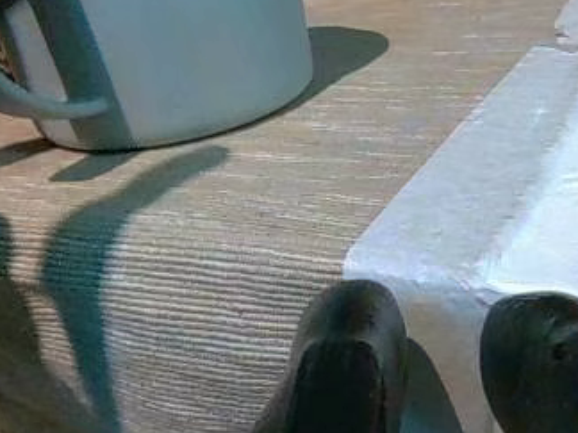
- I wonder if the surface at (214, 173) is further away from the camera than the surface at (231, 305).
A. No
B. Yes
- B
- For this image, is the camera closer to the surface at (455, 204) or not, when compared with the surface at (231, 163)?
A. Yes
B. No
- A
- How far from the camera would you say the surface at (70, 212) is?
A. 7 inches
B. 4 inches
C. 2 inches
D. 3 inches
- A
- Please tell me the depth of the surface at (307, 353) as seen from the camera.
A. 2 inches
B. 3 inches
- B
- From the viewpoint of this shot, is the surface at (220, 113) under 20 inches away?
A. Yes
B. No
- A
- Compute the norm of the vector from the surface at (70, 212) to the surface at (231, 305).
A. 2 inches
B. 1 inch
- A
